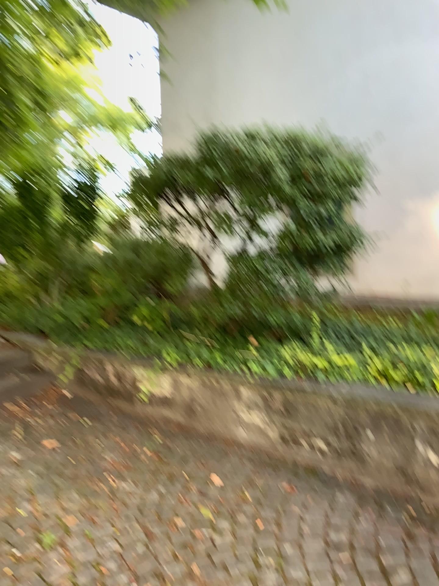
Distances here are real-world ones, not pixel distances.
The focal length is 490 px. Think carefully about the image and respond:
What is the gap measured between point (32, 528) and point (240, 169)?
7.26ft

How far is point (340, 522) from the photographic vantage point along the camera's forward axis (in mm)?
2180

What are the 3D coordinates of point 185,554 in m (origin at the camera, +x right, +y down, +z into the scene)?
(-0.14, 1.10, 2.00)

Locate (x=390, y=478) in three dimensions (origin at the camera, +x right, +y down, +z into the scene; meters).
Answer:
(0.83, 0.93, 2.35)

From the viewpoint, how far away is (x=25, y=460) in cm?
288

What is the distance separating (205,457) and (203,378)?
1.81ft

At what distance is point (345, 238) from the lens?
2859 millimetres

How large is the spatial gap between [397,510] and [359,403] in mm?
503

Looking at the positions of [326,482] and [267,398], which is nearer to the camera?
[326,482]

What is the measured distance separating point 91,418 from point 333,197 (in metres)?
2.28

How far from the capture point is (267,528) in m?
2.15

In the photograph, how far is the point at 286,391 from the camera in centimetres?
276

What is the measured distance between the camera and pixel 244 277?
3.20 metres

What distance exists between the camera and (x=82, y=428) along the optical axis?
11.0 feet

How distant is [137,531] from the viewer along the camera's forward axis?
2.16m

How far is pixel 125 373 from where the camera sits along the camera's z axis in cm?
381

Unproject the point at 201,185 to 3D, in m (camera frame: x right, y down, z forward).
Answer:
(-0.12, -0.68, 3.28)

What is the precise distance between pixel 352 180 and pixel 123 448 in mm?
2149

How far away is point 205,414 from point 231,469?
21.1 inches
